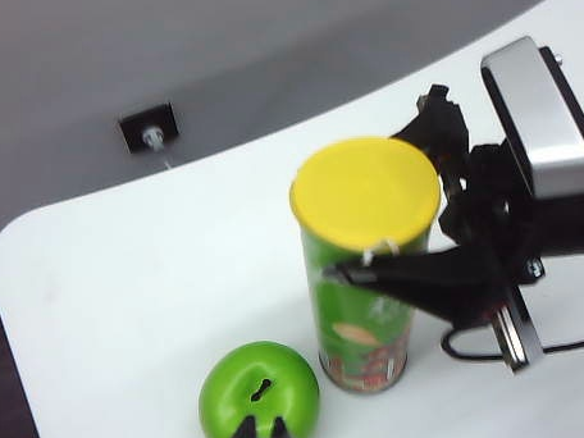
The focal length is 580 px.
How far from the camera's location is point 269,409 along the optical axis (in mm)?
373

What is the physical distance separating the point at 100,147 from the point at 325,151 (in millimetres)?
739

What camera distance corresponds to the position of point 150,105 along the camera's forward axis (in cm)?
93.4

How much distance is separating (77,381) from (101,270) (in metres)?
0.091

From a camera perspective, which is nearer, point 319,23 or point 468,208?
point 468,208

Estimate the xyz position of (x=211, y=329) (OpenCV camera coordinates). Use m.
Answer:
(-0.063, 0.088, 0.468)

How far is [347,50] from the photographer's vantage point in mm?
1038

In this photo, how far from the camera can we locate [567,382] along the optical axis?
1.430 ft

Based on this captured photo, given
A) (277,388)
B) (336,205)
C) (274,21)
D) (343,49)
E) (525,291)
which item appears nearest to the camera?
(336,205)

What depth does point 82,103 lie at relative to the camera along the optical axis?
87.3cm

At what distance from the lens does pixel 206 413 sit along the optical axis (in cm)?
37.8

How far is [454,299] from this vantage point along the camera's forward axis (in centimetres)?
27.7

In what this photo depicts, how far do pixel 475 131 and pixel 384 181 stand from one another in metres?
0.319

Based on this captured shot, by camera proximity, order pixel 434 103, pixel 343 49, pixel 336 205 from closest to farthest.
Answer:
pixel 336 205
pixel 434 103
pixel 343 49

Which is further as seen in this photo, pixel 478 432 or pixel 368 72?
pixel 368 72

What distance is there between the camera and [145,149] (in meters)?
0.998

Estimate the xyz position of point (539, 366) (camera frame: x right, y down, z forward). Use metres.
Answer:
(0.190, 0.114, 0.443)

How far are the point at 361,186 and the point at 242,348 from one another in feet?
0.543

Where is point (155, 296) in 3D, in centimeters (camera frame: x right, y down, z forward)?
(-11.1, 6.3, 48.4)

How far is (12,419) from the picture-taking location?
1119mm

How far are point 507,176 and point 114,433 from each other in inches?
12.82

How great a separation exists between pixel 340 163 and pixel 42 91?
0.664m
